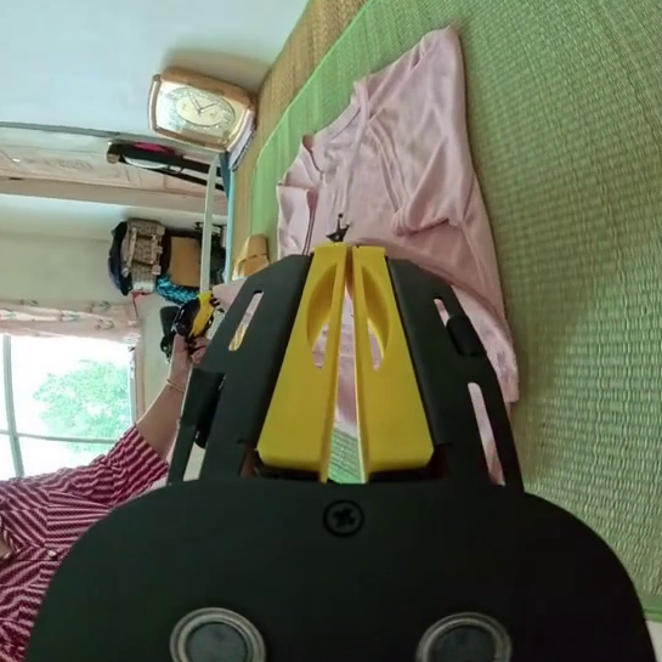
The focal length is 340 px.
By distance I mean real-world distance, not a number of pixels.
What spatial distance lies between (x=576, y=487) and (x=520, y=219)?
0.817 ft

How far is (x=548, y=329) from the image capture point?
26.4cm

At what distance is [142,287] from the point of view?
2.936 metres

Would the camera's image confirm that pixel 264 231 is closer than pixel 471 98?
No

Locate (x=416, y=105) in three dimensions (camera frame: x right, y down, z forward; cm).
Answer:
(11.6, -30.2, 38.5)

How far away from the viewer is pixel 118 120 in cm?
126.7

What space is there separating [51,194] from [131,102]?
1.725m

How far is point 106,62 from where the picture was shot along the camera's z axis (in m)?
0.863

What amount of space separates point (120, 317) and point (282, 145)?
3.467 metres

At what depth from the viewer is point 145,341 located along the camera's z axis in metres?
3.729

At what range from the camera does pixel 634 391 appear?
19.7 cm

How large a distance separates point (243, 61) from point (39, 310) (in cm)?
370.9

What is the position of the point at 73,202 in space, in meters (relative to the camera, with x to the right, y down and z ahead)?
(-2.195, -0.956, 2.258)

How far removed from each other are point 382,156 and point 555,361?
1.242 feet

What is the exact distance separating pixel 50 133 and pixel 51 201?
1276 mm

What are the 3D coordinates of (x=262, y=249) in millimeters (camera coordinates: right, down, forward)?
(-206, -239, 990)

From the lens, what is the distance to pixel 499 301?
305 millimetres

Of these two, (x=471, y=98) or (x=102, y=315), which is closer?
(x=471, y=98)

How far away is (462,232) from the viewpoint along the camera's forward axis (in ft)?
1.091

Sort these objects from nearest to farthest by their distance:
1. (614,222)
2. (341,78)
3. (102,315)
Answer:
1. (614,222)
2. (341,78)
3. (102,315)

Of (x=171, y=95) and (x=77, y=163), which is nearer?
(x=171, y=95)

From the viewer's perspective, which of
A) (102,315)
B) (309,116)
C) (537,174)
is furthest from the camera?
(102,315)

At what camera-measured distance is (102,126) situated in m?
1.298
